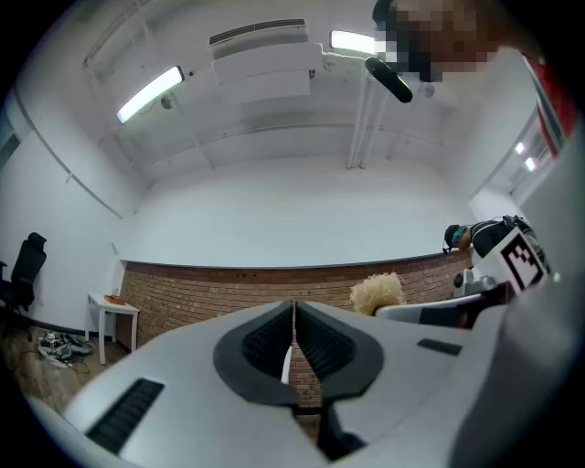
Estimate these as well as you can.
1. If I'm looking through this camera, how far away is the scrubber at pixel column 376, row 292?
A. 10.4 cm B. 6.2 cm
A.
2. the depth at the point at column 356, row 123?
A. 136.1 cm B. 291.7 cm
A.
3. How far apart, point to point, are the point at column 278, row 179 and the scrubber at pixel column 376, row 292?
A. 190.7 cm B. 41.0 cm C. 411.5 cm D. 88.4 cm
A.
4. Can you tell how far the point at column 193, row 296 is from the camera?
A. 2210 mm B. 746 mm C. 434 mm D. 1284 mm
D.
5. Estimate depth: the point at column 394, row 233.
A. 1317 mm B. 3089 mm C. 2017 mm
A.
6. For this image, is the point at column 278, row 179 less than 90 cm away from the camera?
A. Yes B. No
B.
